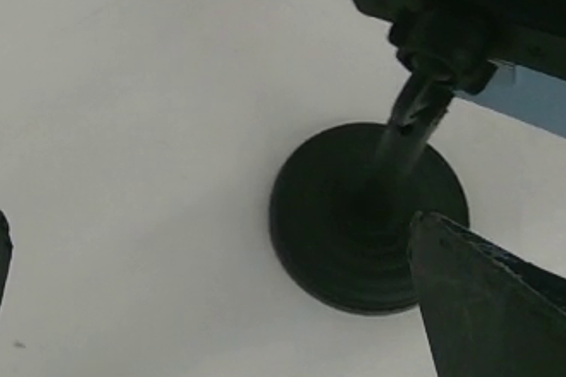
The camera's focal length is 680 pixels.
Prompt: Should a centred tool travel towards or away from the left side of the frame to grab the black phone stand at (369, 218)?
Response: away from

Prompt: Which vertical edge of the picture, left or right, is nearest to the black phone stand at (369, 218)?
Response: right

